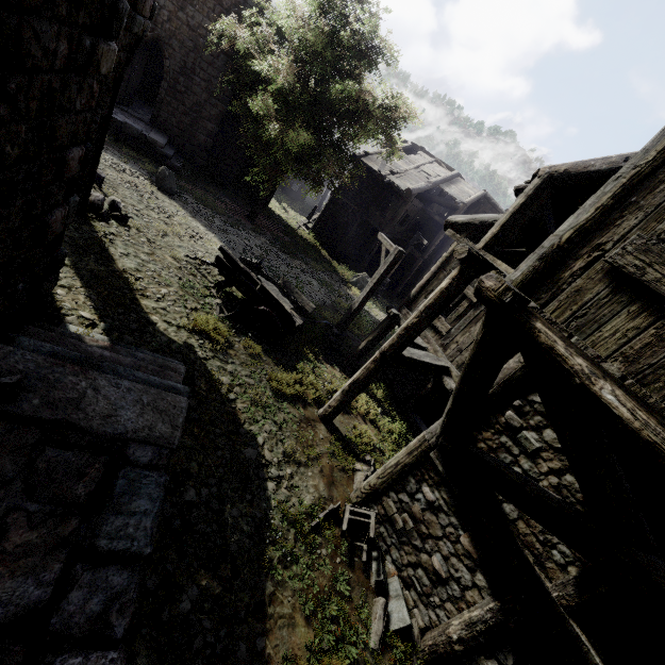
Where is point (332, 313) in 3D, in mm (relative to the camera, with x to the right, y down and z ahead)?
(-7, -889, 15658)

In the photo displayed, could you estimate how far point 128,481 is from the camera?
11.2 ft

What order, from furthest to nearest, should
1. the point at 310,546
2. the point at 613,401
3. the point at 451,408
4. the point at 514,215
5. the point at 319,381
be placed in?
the point at 319,381, the point at 514,215, the point at 310,546, the point at 451,408, the point at 613,401

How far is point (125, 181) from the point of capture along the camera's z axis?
520 inches

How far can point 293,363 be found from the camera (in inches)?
401

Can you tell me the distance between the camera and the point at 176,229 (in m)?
12.1

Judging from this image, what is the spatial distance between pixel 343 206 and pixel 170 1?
13837 millimetres

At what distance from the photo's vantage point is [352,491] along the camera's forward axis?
752 centimetres

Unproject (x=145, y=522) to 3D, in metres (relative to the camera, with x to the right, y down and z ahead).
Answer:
(-1.77, 1.80, 3.21)

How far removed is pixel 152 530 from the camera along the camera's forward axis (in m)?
3.20

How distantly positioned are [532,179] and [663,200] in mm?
3790

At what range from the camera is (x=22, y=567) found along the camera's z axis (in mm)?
2600

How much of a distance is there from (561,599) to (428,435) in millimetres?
2709

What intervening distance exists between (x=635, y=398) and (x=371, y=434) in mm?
7221

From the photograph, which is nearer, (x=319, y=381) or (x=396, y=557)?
(x=396, y=557)

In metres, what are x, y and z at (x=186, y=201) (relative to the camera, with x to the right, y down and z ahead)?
(-6.61, -5.93, 15.37)

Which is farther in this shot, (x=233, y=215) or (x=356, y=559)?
(x=233, y=215)

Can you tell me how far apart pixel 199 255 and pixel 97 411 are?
29.8 feet

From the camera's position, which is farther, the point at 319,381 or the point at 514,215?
the point at 319,381

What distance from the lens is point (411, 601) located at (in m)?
5.85

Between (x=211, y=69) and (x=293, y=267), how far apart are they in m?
11.8

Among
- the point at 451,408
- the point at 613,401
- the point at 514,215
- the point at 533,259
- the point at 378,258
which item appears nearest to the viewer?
the point at 613,401

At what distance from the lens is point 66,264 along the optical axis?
7.20 meters
